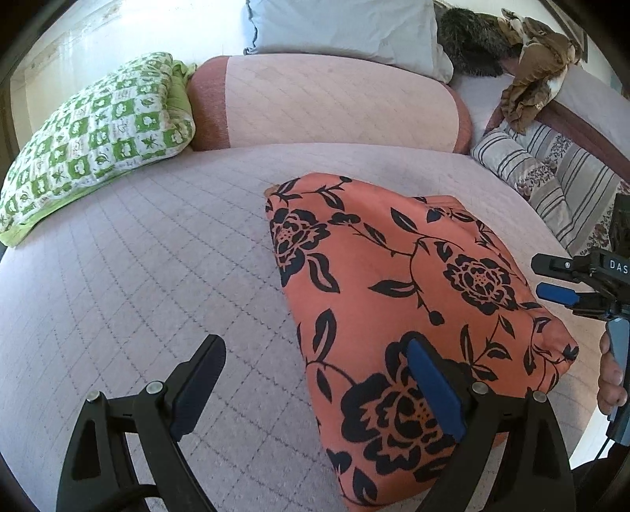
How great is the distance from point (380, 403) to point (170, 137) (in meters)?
0.443

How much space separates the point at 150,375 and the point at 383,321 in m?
0.172

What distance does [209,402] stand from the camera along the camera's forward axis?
137 millimetres

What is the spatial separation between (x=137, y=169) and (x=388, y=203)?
0.446 m

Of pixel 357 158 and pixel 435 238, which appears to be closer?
pixel 435 238

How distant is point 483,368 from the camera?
117 millimetres

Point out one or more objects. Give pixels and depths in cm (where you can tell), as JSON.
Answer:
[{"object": "green checked pillow", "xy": [91, 138]}, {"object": "quilted mattress", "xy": [138, 256], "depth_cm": 21.4}, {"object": "folded orange floral garment", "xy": [398, 299], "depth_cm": 13.8}]

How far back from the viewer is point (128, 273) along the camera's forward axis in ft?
0.650

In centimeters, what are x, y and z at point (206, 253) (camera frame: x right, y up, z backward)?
(-10.9, 1.7, -22.7)

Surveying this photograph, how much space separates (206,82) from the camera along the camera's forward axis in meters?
0.364

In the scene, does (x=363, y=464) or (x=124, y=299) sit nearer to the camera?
(x=363, y=464)

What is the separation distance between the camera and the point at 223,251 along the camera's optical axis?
0.757 feet

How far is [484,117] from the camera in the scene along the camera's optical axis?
51.6cm

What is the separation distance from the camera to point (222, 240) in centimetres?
24.0

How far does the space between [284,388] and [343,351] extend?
0.061m

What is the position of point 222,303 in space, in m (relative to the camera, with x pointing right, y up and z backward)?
(-0.078, -0.028, -0.193)

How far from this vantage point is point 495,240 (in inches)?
7.99
